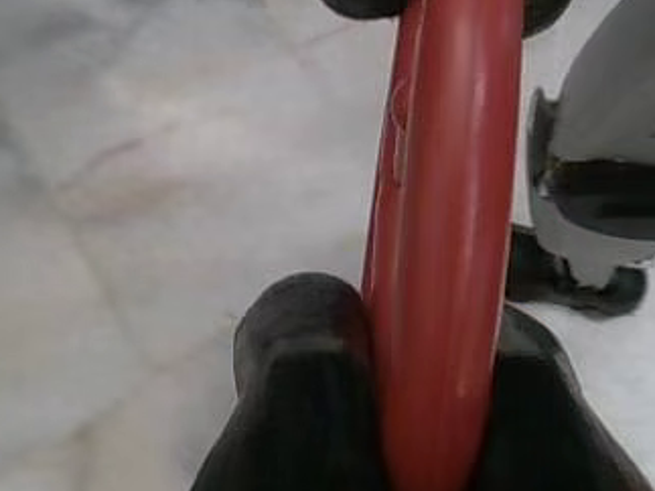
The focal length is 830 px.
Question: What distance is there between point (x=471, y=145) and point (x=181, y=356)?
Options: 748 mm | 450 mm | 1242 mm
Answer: 748 mm

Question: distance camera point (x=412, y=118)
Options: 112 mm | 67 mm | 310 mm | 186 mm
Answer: 67 mm

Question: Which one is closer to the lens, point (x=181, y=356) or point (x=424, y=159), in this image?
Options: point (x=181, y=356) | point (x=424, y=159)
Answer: point (x=424, y=159)

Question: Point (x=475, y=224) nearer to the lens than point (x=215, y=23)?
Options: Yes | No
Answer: Yes

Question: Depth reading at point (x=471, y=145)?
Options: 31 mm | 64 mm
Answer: 64 mm

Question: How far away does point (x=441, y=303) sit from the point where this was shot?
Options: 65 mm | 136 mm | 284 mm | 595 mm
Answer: 65 mm

